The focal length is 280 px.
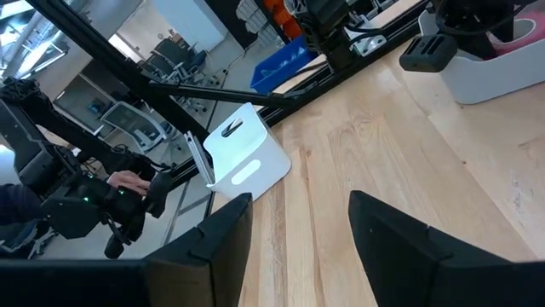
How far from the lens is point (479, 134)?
30.2cm

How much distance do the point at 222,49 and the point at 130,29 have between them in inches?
53.56

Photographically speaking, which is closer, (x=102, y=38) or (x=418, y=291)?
(x=418, y=291)

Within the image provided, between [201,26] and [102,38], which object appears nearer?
[102,38]

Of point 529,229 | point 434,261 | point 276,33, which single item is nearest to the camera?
point 434,261

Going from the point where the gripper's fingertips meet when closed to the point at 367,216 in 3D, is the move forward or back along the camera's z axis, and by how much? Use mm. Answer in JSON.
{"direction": "back", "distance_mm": 21}

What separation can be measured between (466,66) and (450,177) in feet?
0.397

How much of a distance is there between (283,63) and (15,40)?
4.214 meters

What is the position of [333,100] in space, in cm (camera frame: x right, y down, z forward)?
(11.7, -10.8, 53.9)

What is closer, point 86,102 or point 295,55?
point 295,55

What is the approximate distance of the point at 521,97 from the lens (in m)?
0.297

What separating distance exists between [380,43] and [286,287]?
18.09 inches

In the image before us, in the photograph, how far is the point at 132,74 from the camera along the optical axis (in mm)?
544

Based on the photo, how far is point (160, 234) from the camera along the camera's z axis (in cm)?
260.5

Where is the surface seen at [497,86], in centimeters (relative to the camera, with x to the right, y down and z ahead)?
(24.8, -7.6, 30.2)

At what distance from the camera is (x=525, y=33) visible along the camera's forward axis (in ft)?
1.045

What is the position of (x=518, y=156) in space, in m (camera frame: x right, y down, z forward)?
(0.235, 0.001, 0.263)

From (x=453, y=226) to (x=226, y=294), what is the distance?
0.872 feet

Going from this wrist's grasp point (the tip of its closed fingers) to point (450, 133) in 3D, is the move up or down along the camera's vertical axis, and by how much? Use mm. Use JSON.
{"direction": "up", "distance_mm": 45}

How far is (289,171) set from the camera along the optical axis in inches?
18.93

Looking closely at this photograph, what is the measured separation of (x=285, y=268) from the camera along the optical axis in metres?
0.355

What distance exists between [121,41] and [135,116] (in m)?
1.691

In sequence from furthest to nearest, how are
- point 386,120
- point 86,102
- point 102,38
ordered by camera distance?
point 86,102
point 102,38
point 386,120

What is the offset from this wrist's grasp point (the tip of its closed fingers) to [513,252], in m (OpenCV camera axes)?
(0.182, 0.060, 0.111)

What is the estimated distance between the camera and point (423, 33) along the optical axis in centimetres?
35.1

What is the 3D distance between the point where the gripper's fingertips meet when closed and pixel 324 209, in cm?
28.0

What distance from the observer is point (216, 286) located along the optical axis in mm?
62
